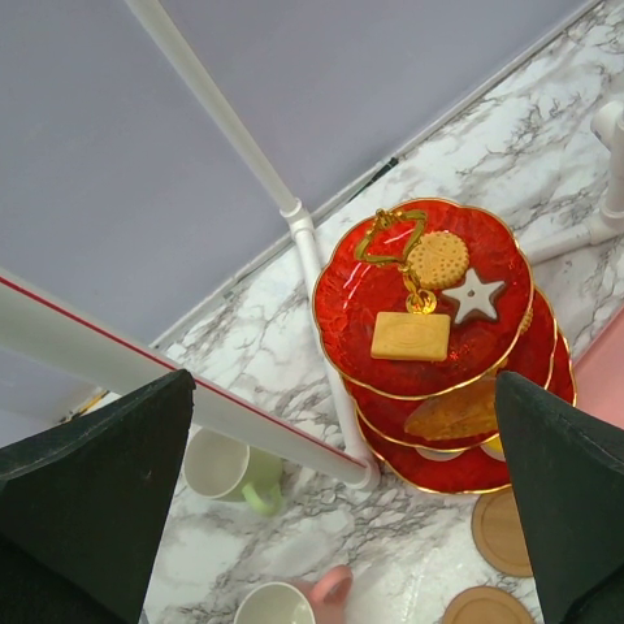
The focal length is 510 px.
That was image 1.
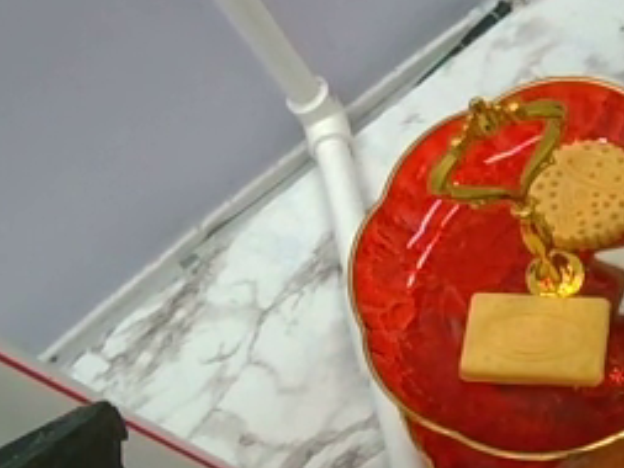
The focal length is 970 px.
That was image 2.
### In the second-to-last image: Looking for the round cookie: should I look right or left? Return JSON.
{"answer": "right"}

